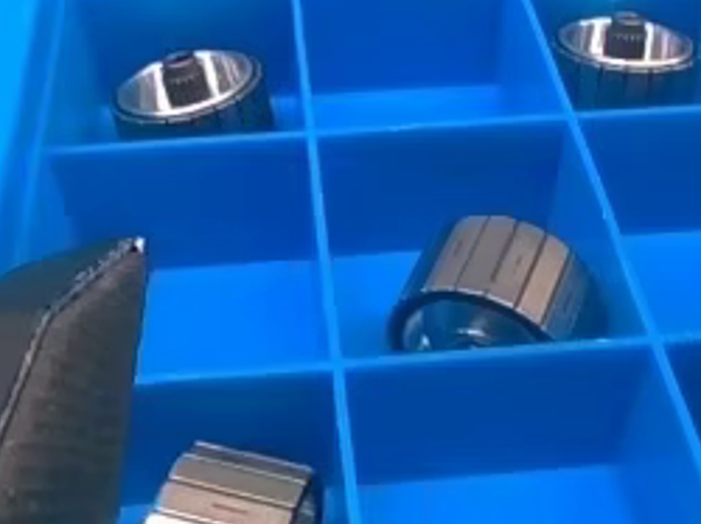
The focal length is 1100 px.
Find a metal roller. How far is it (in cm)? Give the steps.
Position in the image: (497, 281)
Edges: (405, 287), (587, 274)
Span in the image = √((587 − 405)² + (287 − 274)²) = 182 px
Real span ≈ 3.2 cm
Depth = focal length × real span / span in the image = 1100 × 3.2 / 182 = 19.3 cm
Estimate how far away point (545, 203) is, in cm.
22.7
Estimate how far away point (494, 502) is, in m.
0.19
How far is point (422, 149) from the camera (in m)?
0.22
